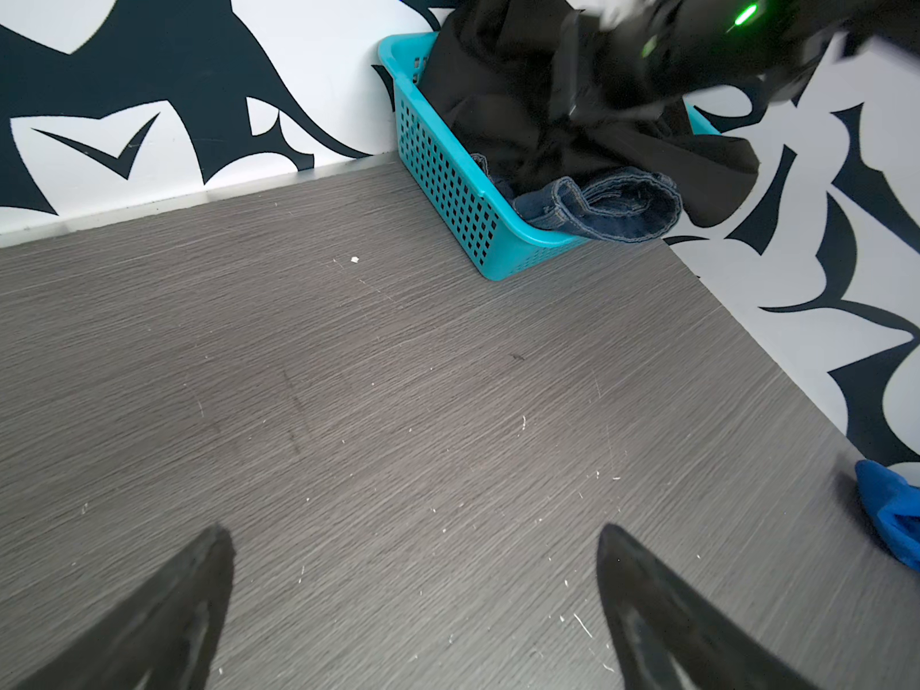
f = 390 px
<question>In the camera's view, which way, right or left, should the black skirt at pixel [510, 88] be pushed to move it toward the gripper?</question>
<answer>left</answer>
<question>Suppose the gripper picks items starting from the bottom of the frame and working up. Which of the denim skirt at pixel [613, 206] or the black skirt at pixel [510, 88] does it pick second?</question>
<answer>the black skirt</answer>
